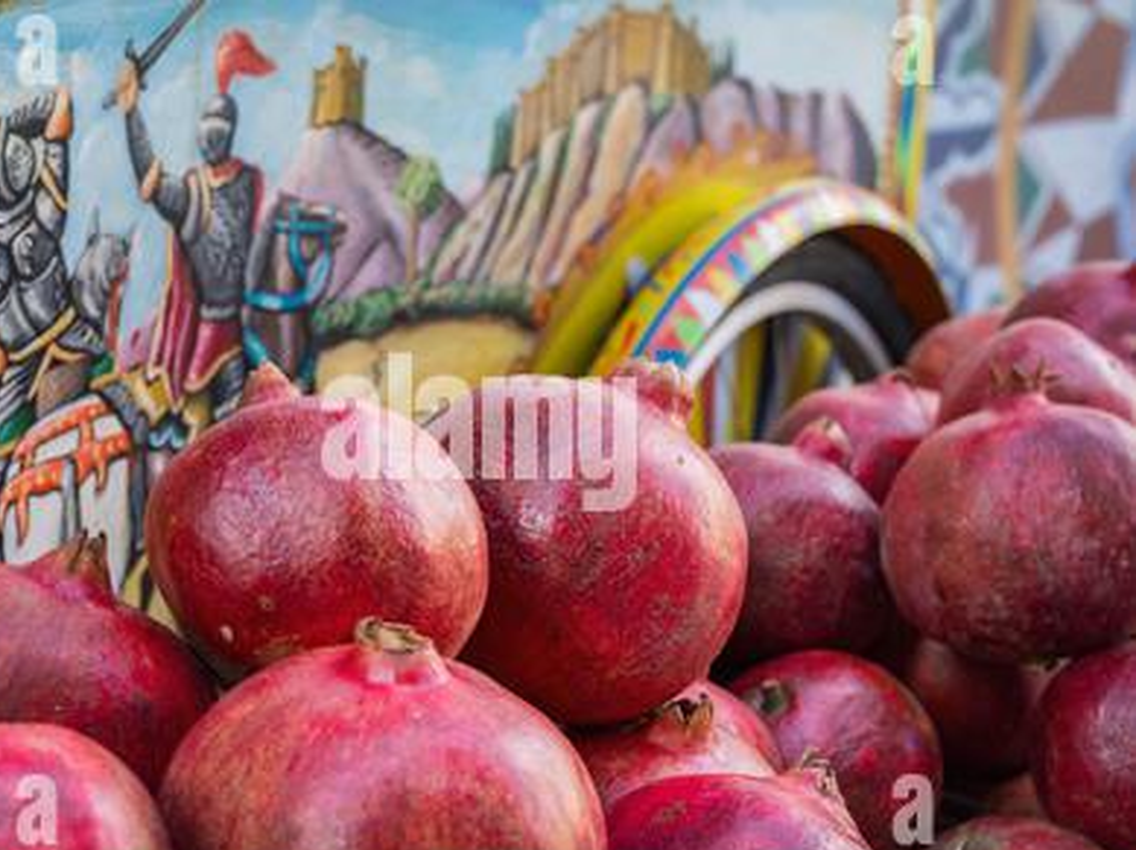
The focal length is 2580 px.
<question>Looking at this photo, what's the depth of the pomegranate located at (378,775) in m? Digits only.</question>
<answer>0.589</answer>
